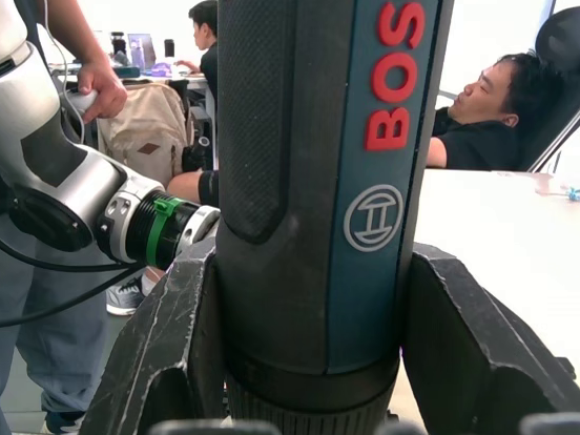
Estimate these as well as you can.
dist pixel <481, 143> to pixel <412, 135> (m)? Number only.
Answer: 1.038
For this image, is the camera closer to pixel <412, 135> or not, when compared with pixel <32, 48>? Write 1 for yes and 0 for no.
Answer: 1
Estimate depth: pixel <42, 107>. (in m) Number only.
Answer: 0.262
the depth at pixel <481, 143> (m)? Number only.
Answer: 0.990
Camera distance of pixel <114, 186> (m)? Number only.
Answer: 0.306
